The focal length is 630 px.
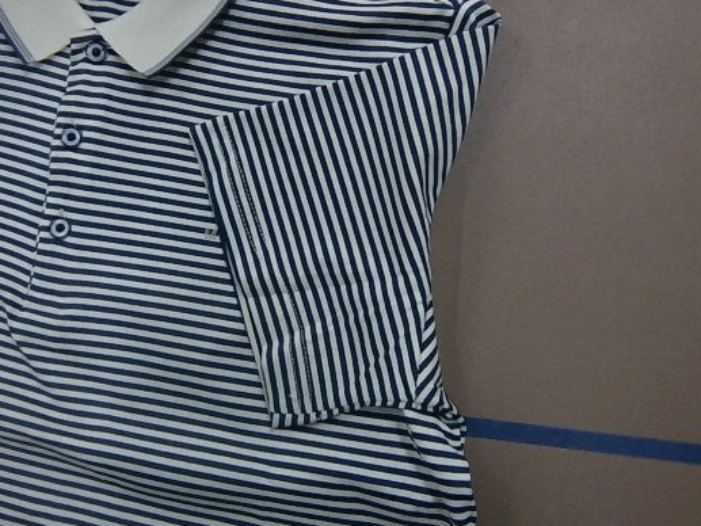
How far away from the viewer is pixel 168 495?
321 millimetres

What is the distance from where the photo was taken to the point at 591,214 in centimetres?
32.1

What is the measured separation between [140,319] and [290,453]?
106mm

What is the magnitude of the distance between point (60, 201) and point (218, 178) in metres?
0.088

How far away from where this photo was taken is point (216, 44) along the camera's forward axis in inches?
13.48

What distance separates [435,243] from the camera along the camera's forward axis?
326mm

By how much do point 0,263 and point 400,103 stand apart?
0.232 metres

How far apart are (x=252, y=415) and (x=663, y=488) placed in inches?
8.10

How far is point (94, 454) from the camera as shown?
0.324 m

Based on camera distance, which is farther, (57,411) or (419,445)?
(57,411)

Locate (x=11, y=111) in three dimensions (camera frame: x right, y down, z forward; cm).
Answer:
(-19.0, -8.5, 34.8)

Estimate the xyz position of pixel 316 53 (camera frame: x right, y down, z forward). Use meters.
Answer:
(-0.018, -0.114, 0.339)

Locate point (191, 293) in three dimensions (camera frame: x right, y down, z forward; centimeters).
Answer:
(-8.4, 1.6, 33.1)

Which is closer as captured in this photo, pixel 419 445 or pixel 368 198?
pixel 419 445

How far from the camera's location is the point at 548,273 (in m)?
0.320

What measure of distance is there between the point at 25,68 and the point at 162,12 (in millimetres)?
85

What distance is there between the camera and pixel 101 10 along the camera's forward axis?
0.350m

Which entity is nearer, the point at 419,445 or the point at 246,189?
the point at 419,445

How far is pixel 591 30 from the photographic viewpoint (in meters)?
0.328

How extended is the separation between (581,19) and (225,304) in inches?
9.42

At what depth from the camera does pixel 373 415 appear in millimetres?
317
